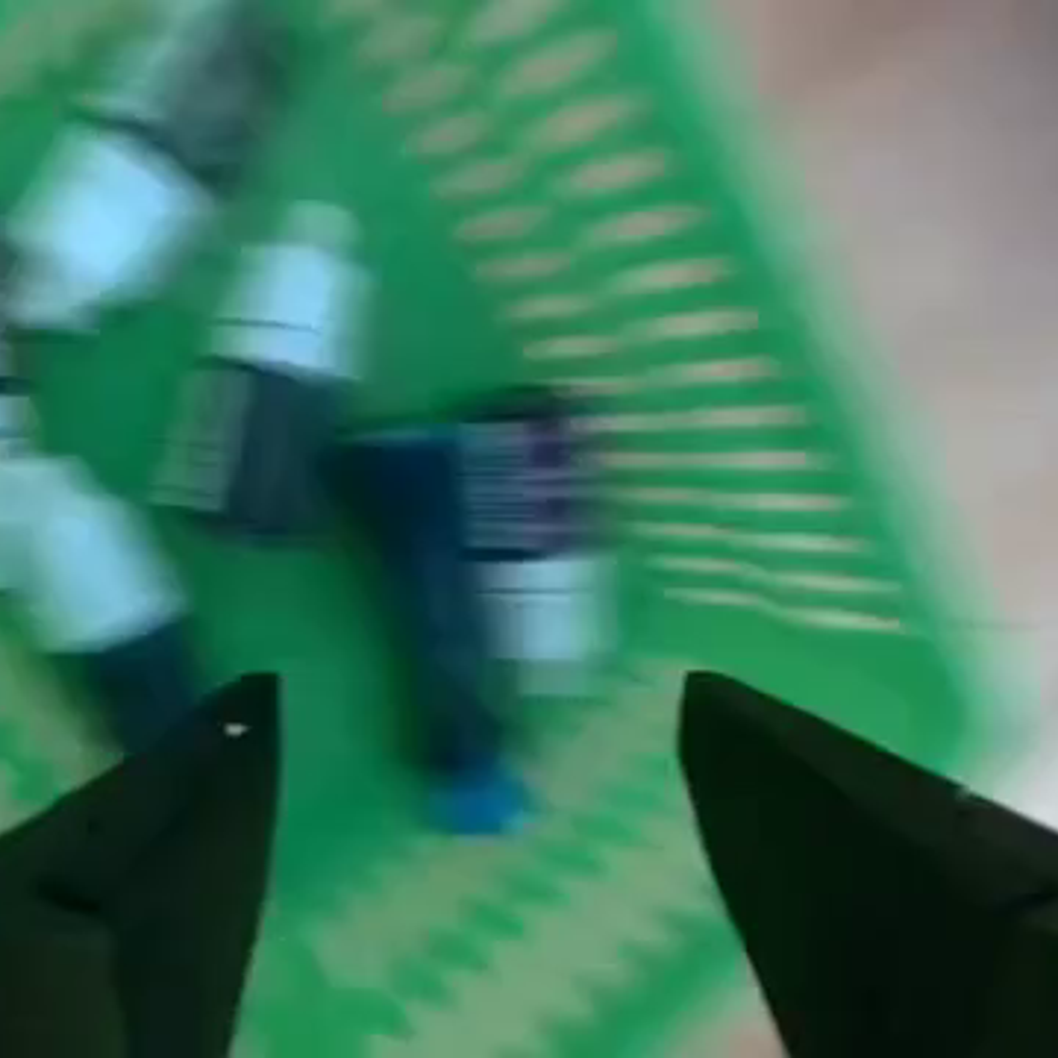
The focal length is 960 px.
### From this photo, how wide is the white cap at pixel (286, 318), in mm? Number only.
18

